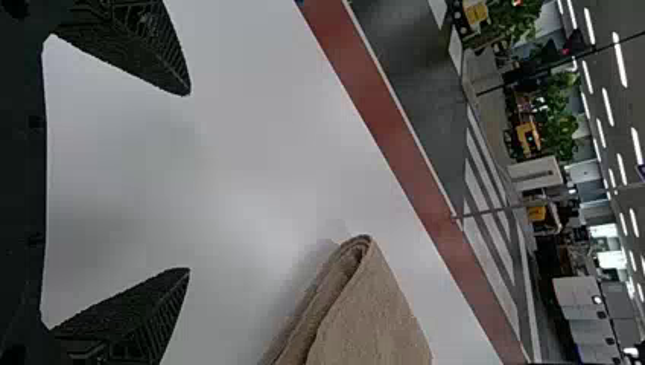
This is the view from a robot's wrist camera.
How far away from the viewer does pixel (587, 274) sit in cm? A rough figure will do.
Answer: roughly 651 centimeters
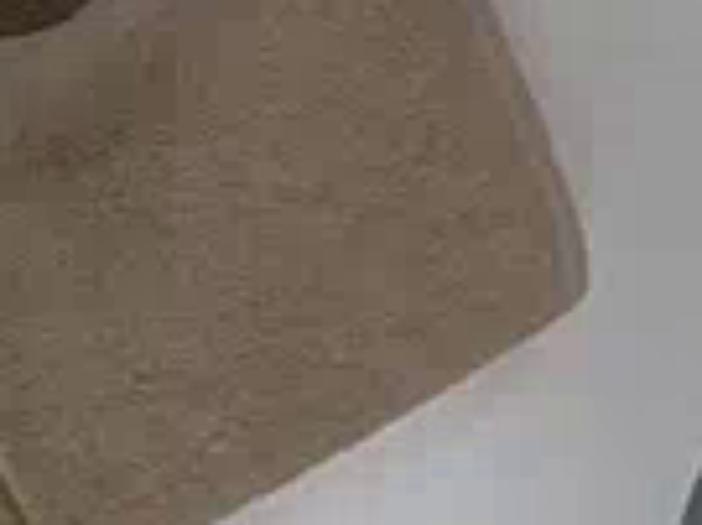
How far away from the viewer does the towel at (221, 210) sit in cm? A rough figure will do.
Answer: roughly 28 centimeters
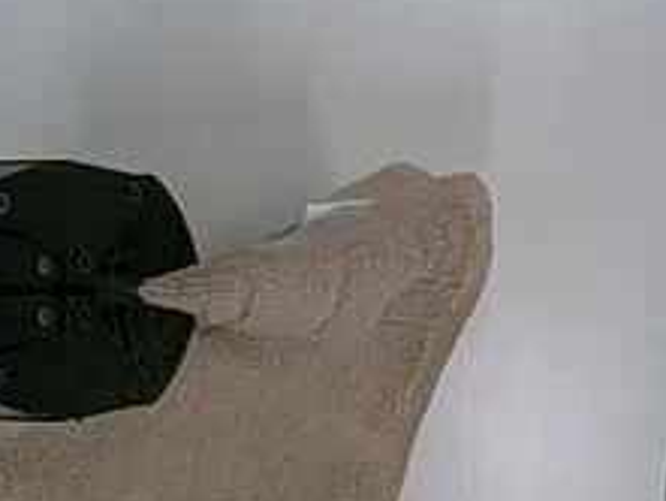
How far away from the viewer does pixel (664, 155) sit in cm? A rough figure will do.
Answer: roughly 32 centimeters
